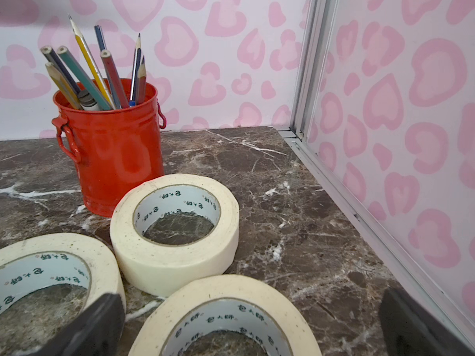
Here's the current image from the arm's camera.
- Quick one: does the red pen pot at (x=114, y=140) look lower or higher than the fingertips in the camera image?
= higher
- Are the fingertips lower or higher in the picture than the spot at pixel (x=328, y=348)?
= higher
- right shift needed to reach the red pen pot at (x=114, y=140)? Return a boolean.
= false
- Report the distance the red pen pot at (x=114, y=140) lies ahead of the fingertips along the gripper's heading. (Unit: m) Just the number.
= 0.161
